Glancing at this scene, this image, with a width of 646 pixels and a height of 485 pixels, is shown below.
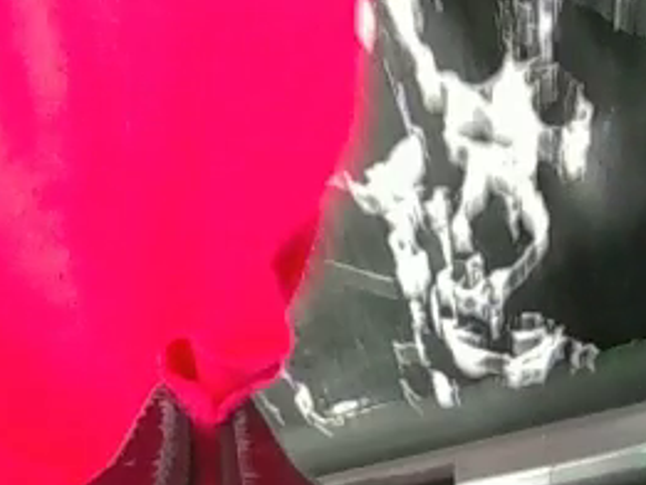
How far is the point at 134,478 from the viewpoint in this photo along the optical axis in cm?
11.1

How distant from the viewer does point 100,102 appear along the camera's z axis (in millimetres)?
277

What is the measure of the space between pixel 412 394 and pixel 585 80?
0.124 metres

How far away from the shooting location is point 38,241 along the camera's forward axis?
11.76 inches

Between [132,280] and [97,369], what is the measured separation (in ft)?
0.124

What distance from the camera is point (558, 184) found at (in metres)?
0.293

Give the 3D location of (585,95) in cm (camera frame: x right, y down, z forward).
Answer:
(7.1, -4.0, 27.7)

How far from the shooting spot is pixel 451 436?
35.4 centimetres

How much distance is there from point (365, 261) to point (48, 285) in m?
0.102

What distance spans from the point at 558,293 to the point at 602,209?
0.032 meters

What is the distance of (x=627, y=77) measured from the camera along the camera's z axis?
0.898 ft

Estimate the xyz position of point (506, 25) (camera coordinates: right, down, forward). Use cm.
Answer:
(4.8, -5.8, 26.9)

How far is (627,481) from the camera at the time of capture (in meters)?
0.345

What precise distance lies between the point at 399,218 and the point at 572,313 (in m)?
0.064

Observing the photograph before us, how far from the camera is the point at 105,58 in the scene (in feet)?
0.888

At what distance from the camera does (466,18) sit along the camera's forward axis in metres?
0.269

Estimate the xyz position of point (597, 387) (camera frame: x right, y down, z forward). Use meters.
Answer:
(0.091, 0.049, 0.334)

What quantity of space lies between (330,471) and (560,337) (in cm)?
22.8
